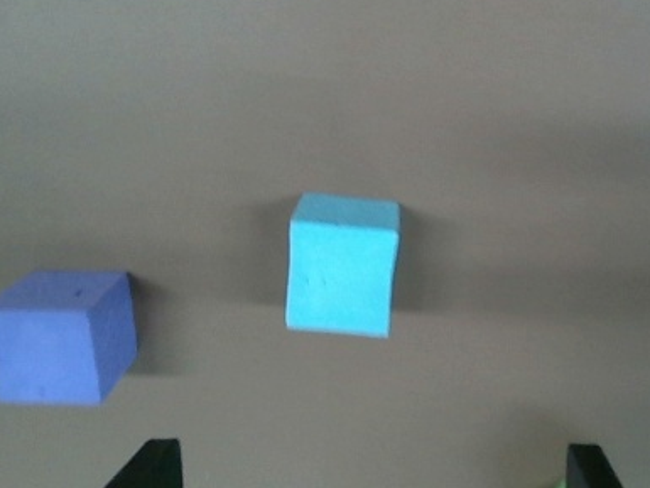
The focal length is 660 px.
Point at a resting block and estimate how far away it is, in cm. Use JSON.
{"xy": [56, 331], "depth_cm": 36.6}
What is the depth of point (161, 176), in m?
0.401
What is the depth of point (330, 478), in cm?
47.1
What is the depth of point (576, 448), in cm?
14.0
